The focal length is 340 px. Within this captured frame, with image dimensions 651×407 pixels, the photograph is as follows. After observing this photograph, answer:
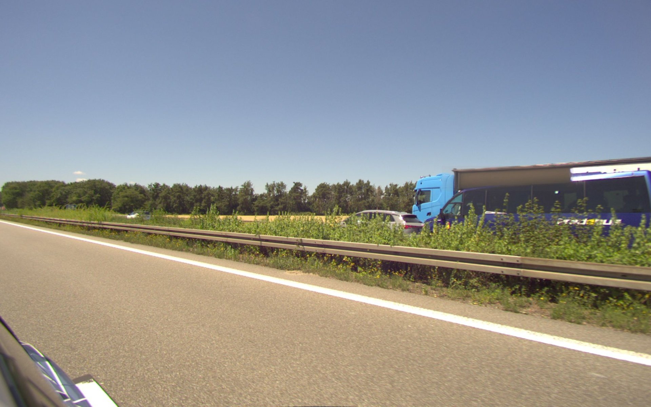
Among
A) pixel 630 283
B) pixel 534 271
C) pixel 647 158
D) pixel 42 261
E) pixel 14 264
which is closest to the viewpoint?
pixel 630 283

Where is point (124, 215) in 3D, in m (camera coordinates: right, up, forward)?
(-12.80, -0.85, 22.05)

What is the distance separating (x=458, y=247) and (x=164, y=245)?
10.1 m

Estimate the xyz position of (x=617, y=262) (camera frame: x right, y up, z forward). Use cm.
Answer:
(418, -82, 476)

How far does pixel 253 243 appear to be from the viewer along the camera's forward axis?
9478 mm

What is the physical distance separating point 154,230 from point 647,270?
1469cm

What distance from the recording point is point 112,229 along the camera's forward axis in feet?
58.1

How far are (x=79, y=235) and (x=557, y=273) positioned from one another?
2189 centimetres

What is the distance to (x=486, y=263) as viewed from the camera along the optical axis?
544 centimetres

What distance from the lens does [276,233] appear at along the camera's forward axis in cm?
898

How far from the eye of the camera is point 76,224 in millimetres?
22008

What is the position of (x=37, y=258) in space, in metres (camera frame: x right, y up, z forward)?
(-8.50, -1.63, 10.17)

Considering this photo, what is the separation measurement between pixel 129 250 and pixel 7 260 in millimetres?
3096

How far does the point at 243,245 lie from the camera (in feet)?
34.4

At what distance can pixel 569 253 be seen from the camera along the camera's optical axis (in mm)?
5224

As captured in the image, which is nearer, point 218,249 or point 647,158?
point 218,249

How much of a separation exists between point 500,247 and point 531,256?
524mm

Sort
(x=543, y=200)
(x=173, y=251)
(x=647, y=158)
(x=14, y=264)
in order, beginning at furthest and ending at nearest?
(x=647, y=158) > (x=173, y=251) > (x=14, y=264) > (x=543, y=200)

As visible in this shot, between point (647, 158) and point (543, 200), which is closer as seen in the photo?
point (543, 200)

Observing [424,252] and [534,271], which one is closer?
[534,271]

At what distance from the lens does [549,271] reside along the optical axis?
489cm

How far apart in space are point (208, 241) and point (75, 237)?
32.5 ft

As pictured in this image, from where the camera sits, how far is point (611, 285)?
14.6 feet
